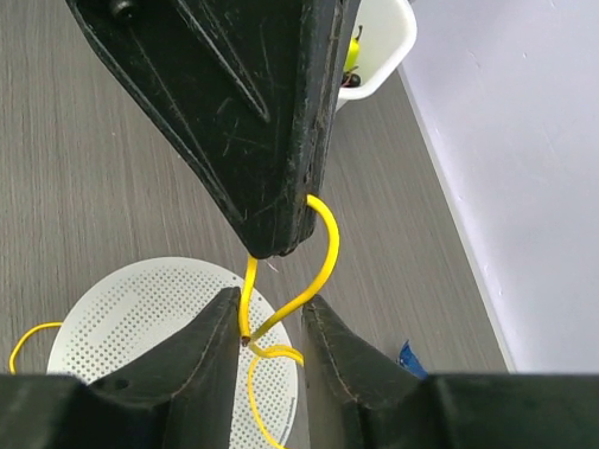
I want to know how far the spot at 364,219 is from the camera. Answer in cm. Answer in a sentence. The spot at 364,219 appears at a camera distance of 62.0 cm.
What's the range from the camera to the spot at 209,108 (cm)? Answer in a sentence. In this image, the depth of the spot at 209,108 is roughly 11.7 cm.
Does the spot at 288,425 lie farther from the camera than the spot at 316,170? Yes
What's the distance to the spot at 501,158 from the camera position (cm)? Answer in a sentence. The distance from the camera to the spot at 501,158 is 69.2 cm.
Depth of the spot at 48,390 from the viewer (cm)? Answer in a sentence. The spot at 48,390 is at a depth of 3.3 cm.
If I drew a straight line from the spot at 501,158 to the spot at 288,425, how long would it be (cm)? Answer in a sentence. The estimated distance from the spot at 288,425 to the spot at 501,158 is 50.9 cm.
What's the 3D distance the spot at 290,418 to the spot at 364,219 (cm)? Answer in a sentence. The spot at 290,418 and the spot at 364,219 are 30.8 cm apart.
